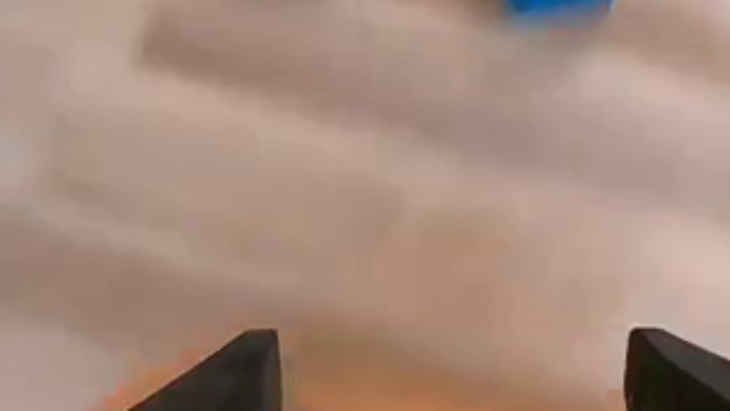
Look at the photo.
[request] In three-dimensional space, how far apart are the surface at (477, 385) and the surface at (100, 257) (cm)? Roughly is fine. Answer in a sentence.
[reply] The surface at (477, 385) and the surface at (100, 257) sit about 13 centimetres from each other.
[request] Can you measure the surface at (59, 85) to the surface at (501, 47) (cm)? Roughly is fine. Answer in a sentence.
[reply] A straight line from the surface at (59, 85) to the surface at (501, 47) would be 14 centimetres long.
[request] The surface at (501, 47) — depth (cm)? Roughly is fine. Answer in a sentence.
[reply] The surface at (501, 47) lies at roughly 25 centimetres from the camera.
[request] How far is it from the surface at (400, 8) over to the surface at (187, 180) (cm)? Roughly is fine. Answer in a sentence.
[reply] The real-world distance between the surface at (400, 8) and the surface at (187, 180) is approximately 9 centimetres.
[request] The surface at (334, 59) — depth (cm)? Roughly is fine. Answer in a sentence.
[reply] The surface at (334, 59) lies at roughly 25 centimetres from the camera.
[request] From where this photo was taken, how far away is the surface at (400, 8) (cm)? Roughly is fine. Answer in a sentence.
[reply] Measured from the camera, the surface at (400, 8) is 25 centimetres away.
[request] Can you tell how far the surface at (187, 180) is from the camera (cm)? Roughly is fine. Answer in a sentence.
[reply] In this image, the depth of the surface at (187, 180) is roughly 25 centimetres.
